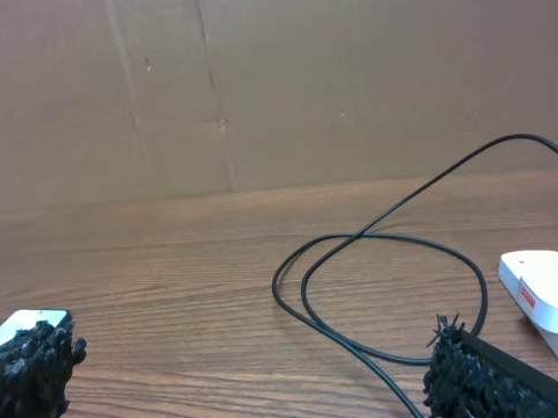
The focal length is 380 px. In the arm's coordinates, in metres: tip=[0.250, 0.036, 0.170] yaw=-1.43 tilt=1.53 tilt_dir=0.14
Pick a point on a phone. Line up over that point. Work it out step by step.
Phone: pixel (21, 321)
Where the gripper would land: below the image
Gap right in the image: about -0.285 m
Gap up in the image: about 0.238 m
Image right, in the arm's axes = (cos(yaw), sin(yaw)) = (cos(-1.43), sin(-1.43)) = (0.140, -0.990)
Image up, in the arm's axes = (-sin(yaw), cos(yaw)) = (0.990, 0.140)
Move = gap right * image right + gap up * image up = -0.285 * (0.140, -0.990) + 0.238 * (0.990, 0.140) = (0.196, 0.315) m
Goal = tip + move = (0.250, 0.036) + (0.196, 0.315) = (0.446, 0.351) m
Distance to move = sqrt(0.196^2 + 0.315^2) = 0.371 m
Lined up before moving (within 0.02 m)? 0.371 >= 0.02, so no
